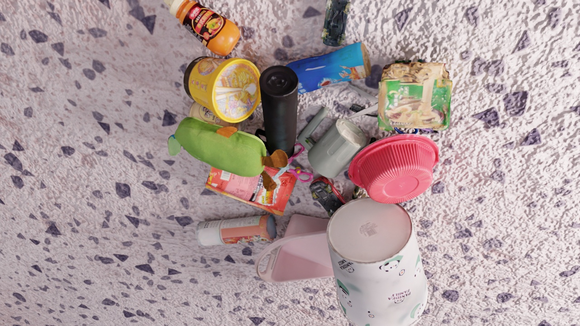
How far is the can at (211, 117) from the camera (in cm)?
89.8
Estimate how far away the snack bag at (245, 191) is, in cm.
100.4
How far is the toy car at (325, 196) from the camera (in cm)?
99.3
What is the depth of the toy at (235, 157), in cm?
85.3
